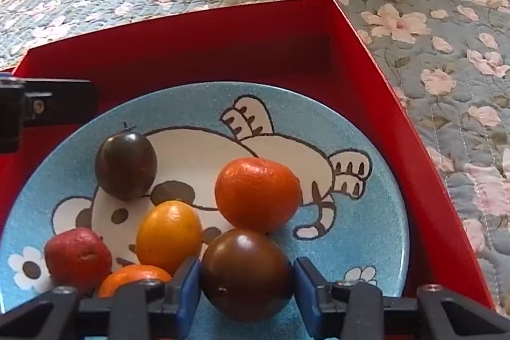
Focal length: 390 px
I'm about to grab the dark brown tomato. How wide is it?
Answer: ~32 millimetres.
Any idea how far the orange mandarin located at column 257, row 192 is from the small red fruit located at column 77, row 260?
Answer: ~90 millimetres.
The red tray located at column 412, row 141 and the dark brown tomato located at column 247, row 275: distance?
Answer: ~91 millimetres.
Compute the norm of the vector from the yellow-orange fruit located at column 170, row 236 to the blue cartoon plate located at column 375, row 226.
Answer: ~94 millimetres.
Which object, the small red fruit located at column 77, row 260 or the dark brown tomato, has more distance to the camera?
Answer: The small red fruit.
